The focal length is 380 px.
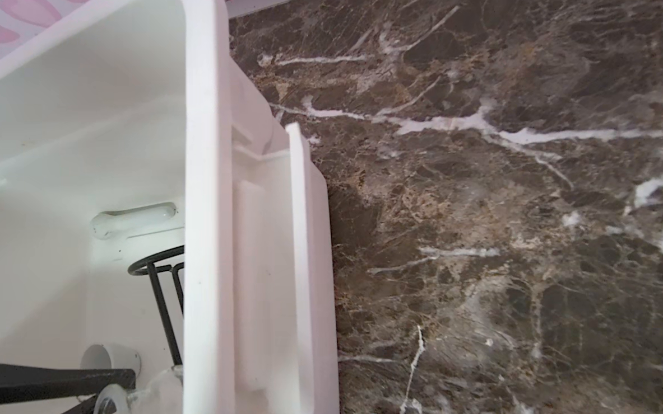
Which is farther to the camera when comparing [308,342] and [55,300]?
[55,300]

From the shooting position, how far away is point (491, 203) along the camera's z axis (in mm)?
250

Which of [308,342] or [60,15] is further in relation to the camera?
[60,15]

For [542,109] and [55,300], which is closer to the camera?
[542,109]

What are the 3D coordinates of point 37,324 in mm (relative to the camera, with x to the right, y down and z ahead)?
(-271, 101, 310)

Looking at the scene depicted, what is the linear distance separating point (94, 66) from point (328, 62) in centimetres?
17.8

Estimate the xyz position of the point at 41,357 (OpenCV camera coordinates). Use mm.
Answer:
(-267, 129, 307)

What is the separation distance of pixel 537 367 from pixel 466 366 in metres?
0.037

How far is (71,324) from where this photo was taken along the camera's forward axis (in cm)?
33.9

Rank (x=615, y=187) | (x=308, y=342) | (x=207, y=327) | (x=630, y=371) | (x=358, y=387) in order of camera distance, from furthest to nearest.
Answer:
(x=358, y=387), (x=615, y=187), (x=630, y=371), (x=308, y=342), (x=207, y=327)

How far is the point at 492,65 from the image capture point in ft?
0.887

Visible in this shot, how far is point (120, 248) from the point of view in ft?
1.169

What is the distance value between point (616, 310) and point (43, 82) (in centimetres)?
33.5

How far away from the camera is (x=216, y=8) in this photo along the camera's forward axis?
0.141 m

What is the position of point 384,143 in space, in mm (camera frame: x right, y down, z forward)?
(37, -42, 285)

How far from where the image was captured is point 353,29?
1.038ft

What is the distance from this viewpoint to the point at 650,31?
243 millimetres

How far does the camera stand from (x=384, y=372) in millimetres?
250

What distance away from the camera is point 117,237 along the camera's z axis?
14.21 inches

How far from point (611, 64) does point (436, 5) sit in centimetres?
11.5

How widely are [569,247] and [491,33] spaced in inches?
5.51

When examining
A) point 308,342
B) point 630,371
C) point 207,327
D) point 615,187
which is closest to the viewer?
point 207,327
